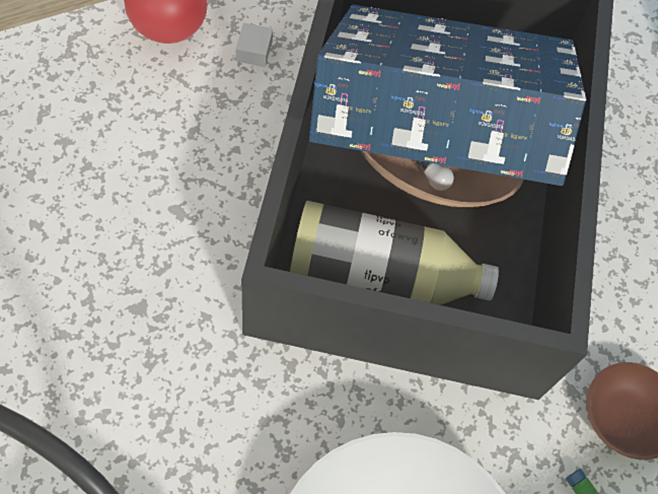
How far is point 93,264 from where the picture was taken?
0.765m

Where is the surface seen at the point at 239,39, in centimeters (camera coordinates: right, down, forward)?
(-8.8, -20.4, 86.1)

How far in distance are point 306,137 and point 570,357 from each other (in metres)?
0.310

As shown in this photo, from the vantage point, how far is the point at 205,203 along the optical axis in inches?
31.51

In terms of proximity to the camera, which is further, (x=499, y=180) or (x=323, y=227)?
(x=499, y=180)

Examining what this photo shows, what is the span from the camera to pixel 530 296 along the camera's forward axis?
78.3 cm

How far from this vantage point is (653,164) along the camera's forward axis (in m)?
0.860

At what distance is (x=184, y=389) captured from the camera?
72.4cm

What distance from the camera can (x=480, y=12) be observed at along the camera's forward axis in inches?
34.07

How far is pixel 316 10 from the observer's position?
0.755m

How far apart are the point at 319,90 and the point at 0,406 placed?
1.016ft

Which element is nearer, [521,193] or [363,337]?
[363,337]

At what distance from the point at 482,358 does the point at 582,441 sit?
0.129 m

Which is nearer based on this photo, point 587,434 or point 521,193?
point 587,434

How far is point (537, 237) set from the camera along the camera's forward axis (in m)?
0.810

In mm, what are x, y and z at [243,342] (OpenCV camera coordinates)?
(-72, 81, 745)

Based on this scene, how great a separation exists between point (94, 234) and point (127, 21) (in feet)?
0.784
